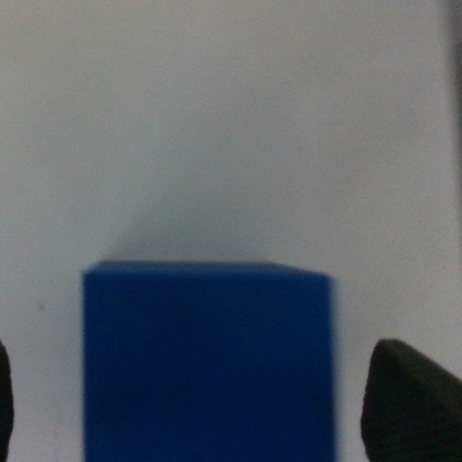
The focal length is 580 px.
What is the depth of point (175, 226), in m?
0.171
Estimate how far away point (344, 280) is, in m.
0.171
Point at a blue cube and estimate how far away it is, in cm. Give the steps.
Position in the image: (209, 363)
Edge pixels: (84, 361), (331, 361)
Apparent span = 331 − 84 = 247 px
True span ≈ 5.1 cm
Depth = focal length × true span / apparent span = 580 × 5.1 / 247 = 12.0 cm
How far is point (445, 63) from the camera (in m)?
0.174
